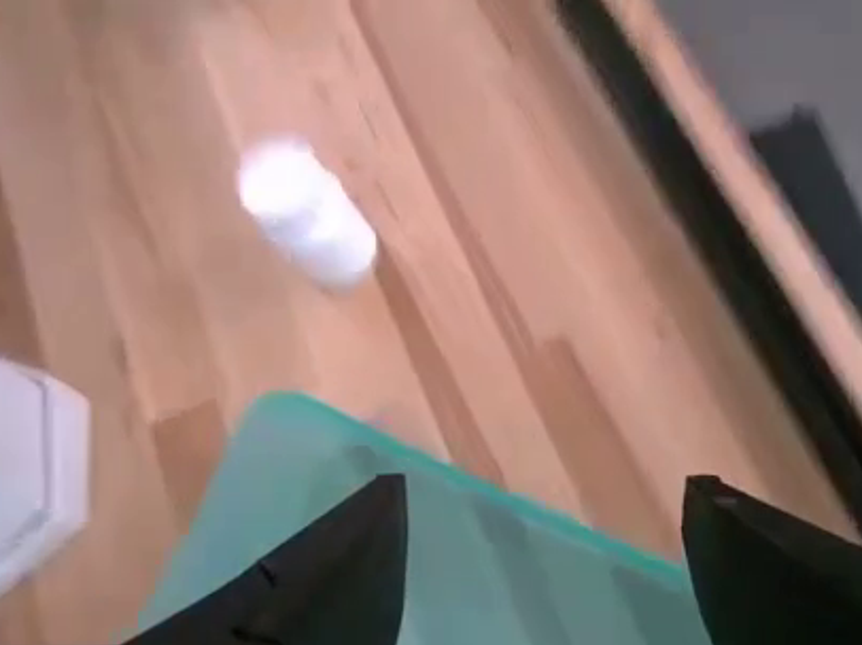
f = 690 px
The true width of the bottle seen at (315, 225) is 3.9 cm.
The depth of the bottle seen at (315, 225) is 28.4 cm.
